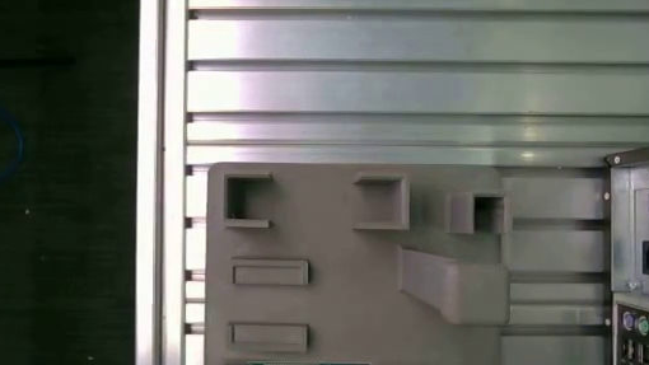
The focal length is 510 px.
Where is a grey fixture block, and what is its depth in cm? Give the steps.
Position in the image: (467, 291)
Opposite edges: (447, 321), (458, 261)
Size in the image = sqrt((458 - 447)**2 + (321 - 261)**2) = 61 px
Actual size ~ 2.9 cm
Depth = focal length * actual size / size in the image = 510 * 2.9 / 61 = 24.2 cm
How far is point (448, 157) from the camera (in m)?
0.379
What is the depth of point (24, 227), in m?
1.224
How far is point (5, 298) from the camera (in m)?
1.216
